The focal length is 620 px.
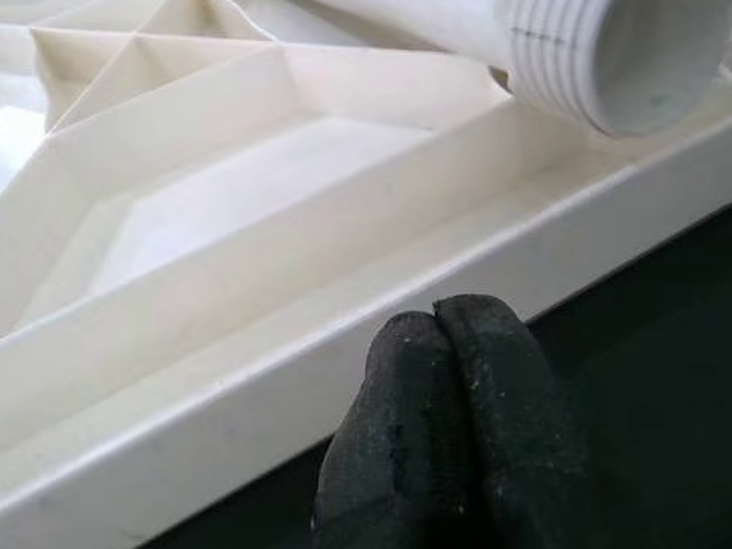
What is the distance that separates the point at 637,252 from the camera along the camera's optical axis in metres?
0.14

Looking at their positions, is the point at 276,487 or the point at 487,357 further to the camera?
the point at 276,487

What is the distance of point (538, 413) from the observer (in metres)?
0.07

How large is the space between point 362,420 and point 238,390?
0.176ft

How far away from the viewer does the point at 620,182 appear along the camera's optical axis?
127mm

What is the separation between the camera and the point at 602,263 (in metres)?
0.14

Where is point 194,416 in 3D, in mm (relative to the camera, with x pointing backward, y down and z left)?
(-118, 26, 32)

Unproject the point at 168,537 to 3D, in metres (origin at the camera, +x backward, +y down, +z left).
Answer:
(-0.133, 0.055, 0.041)

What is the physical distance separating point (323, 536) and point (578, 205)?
0.287 feet

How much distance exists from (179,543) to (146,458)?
0.085ft

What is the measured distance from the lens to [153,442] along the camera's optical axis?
0.12 meters

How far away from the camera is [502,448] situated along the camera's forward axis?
0.06 metres

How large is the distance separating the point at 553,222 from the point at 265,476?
81 millimetres

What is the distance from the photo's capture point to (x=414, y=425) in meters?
0.07

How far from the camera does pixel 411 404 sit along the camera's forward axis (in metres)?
0.07

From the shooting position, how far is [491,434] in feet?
0.21

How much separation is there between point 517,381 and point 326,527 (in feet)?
0.09

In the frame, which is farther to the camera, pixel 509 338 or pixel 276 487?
pixel 276 487

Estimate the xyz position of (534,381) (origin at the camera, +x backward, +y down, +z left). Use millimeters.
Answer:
(-70, 12, -19)

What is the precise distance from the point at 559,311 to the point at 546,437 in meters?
0.08

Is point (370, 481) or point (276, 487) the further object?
point (276, 487)
